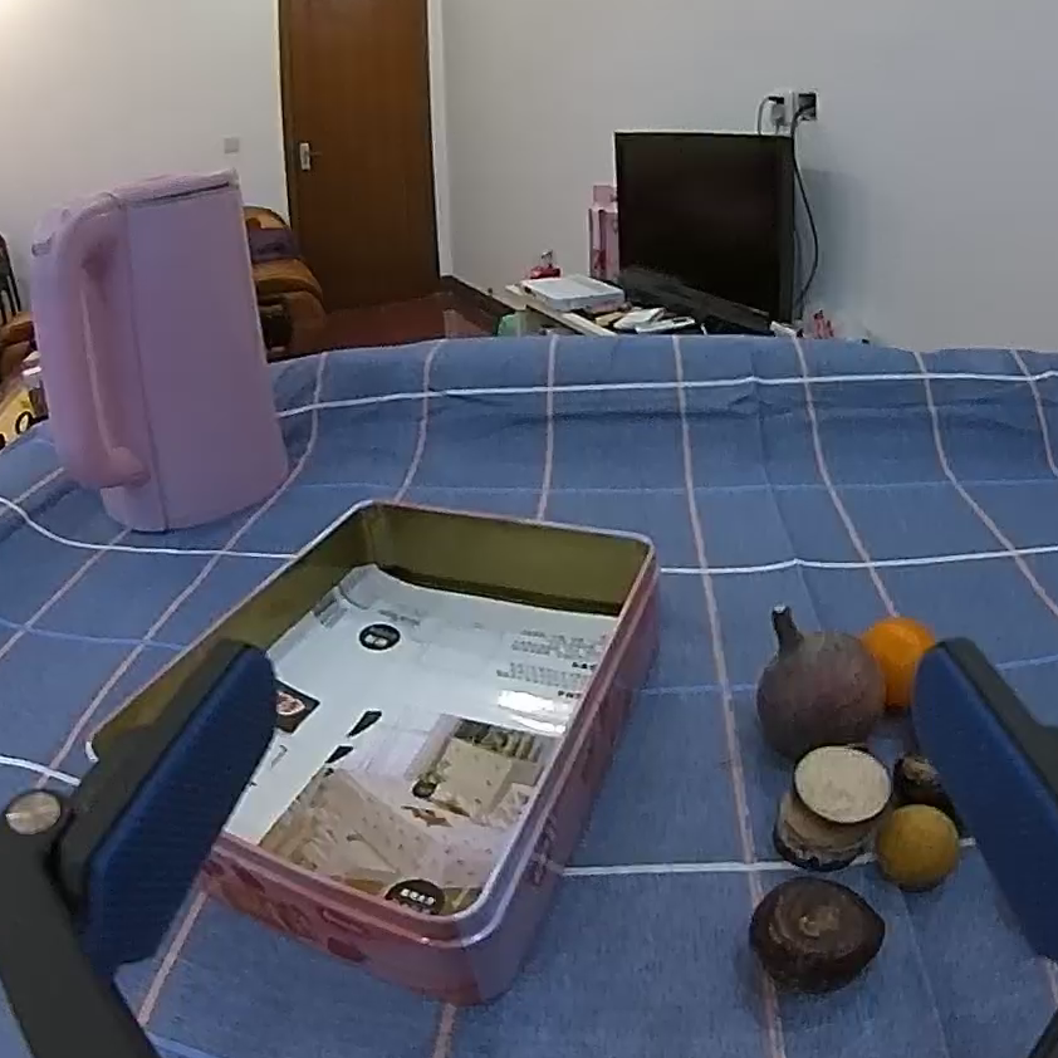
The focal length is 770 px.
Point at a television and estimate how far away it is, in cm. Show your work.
Location: (703, 223)
Edges: (706, 132), (706, 293)
Apparent size = 293 − 132 = 161 px
Real size ≈ 42.6 cm
Depth = focal length × real size ÷ apparent size = 770 × 42.6 ÷ 161 = 203.7 cm
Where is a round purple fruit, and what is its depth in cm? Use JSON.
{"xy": [818, 703], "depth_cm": 24.6}
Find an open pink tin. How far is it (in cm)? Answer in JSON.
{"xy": [414, 738], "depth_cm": 27.7}
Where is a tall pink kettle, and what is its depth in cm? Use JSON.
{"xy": [156, 354], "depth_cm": 40.1}
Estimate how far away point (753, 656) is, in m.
0.321
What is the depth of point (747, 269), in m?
1.851
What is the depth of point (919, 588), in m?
0.361
